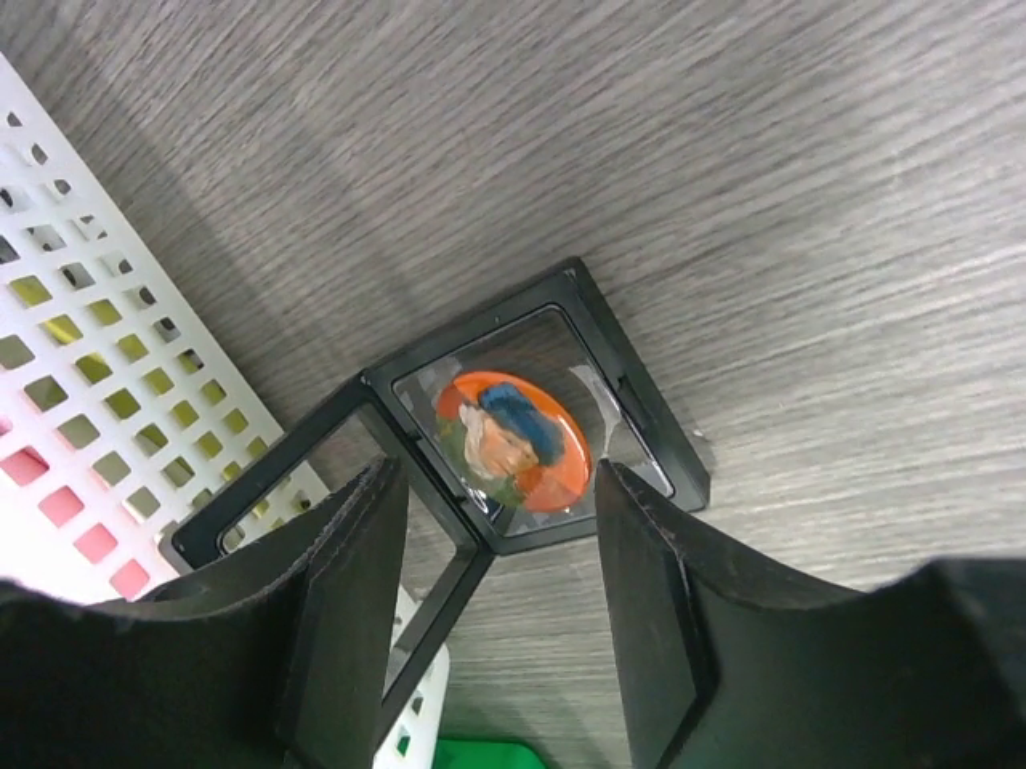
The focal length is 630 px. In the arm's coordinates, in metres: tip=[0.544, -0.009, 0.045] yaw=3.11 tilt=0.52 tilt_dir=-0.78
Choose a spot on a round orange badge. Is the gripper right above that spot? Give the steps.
Round orange badge: at (510, 441)
Going straight down, the gripper lands at: (513, 445)
Error right in the picture ≈ -0.001 m
Error up in the picture ≈ 0.002 m
Picture right, in the arm's axes = (cos(yaw), sin(yaw)) = (cos(3.11), sin(3.11)) = (-1.000, 0.032)
Picture up, in the arm's axes = (-sin(yaw), cos(yaw)) = (-0.032, -1.000)
Move = error right × picture right + error up × picture up = -0.001 × (-1.000, 0.032) + 0.002 × (-0.032, -1.000) = (0.001, -0.002) m
New position = tip + move = (0.544, -0.009) + (0.001, -0.002) = (0.545, -0.011) m
Distance to move = √(0.001² + (-0.002)²) = 0.002 m
Lined up (within 0.02 m)? 0.002 < 0.02, so yes
